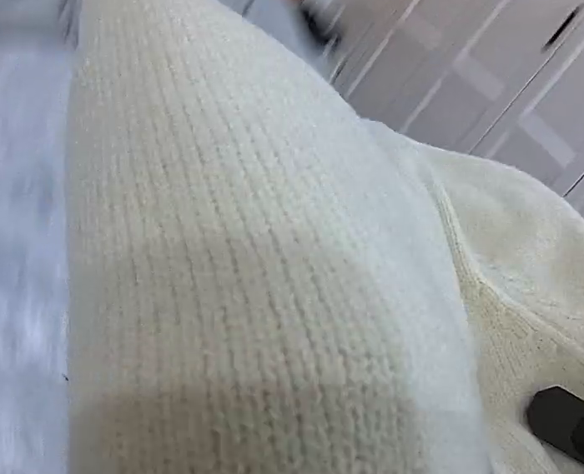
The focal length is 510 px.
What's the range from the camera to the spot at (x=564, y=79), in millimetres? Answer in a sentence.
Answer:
The camera is separated from the spot at (x=564, y=79) by 1659 mm.
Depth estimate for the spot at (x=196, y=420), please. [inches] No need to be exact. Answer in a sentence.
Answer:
The camera sees the spot at (x=196, y=420) at a depth of 3 in.
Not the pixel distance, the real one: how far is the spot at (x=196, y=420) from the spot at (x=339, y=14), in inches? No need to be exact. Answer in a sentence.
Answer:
The segment joining the spot at (x=196, y=420) and the spot at (x=339, y=14) has a length of 112 in.
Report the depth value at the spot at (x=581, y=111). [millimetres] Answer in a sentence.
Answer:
The spot at (x=581, y=111) lies at roughly 1603 mm from the camera.
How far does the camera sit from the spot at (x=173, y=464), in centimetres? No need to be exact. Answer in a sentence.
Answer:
The range from the camera to the spot at (x=173, y=464) is 6 cm.
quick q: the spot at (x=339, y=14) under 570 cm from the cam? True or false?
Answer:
true
